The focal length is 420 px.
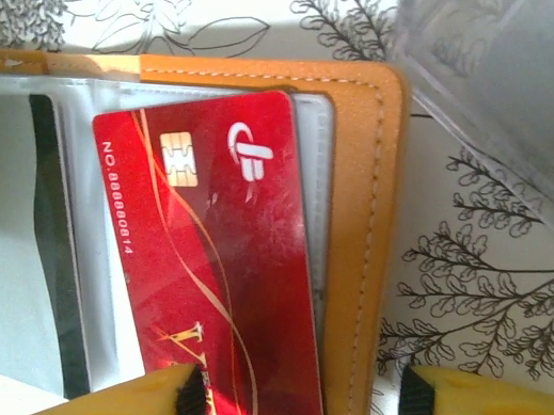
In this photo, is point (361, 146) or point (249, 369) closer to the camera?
point (361, 146)

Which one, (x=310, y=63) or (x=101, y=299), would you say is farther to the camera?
(x=101, y=299)

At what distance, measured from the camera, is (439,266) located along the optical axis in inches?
3.19

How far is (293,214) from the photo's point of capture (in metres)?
0.08

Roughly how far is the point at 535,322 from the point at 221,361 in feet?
0.22

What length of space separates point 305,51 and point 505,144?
42mm

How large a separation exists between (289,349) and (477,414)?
0.04m

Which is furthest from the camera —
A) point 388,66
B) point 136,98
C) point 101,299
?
point 101,299

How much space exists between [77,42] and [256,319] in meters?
0.09

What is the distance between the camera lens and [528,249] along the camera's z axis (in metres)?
0.07

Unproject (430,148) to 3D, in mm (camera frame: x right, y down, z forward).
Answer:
(29, -11, 77)

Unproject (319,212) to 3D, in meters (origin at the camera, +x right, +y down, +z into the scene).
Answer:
(0.008, 0.001, 0.079)

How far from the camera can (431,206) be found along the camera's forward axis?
0.08 meters

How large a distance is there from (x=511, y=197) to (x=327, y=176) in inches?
1.32

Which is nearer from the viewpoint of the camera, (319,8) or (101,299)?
(319,8)

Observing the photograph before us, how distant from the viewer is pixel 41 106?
0.332 feet

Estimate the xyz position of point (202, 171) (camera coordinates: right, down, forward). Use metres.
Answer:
(-0.015, -0.007, 0.084)

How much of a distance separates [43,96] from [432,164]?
0.09 meters

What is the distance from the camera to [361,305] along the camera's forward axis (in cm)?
8.3

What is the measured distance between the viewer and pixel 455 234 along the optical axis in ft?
0.26

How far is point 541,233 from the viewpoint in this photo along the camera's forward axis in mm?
72

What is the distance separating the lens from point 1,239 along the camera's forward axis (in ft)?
0.39

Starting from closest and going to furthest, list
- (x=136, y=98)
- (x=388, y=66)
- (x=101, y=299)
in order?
(x=388, y=66), (x=136, y=98), (x=101, y=299)
